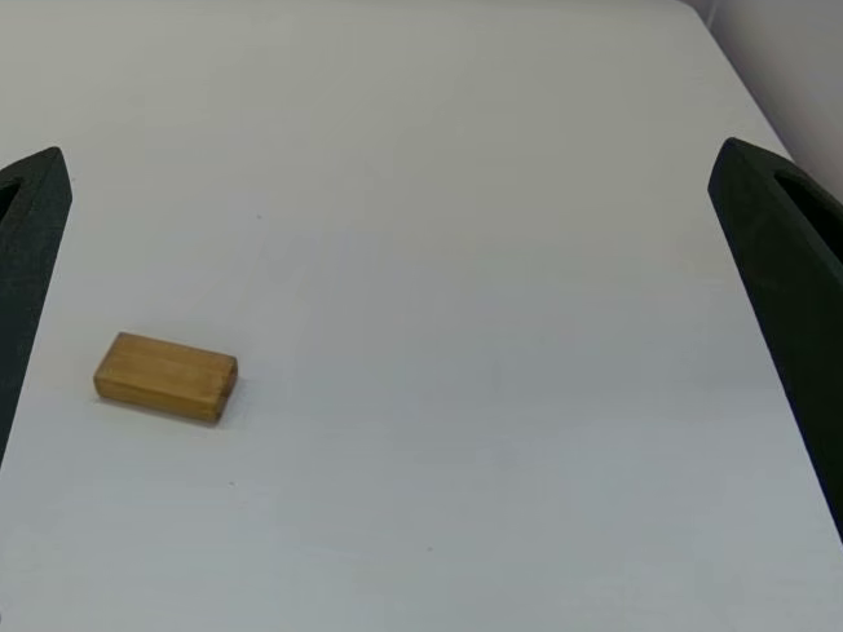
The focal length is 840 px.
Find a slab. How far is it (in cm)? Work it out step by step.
Pixel: (166, 376)
Edges: (100, 364), (231, 392)
Apparent span = √((231 − 100)² + (392 − 364)²) = 134 px
True span ≈ 5.6 cm
Depth = focal length × true span ÷ apparent span = 840 × 5.6 ÷ 134 = 35.1 cm
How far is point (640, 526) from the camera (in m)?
0.305
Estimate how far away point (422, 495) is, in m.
0.316
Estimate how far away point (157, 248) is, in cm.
42.4
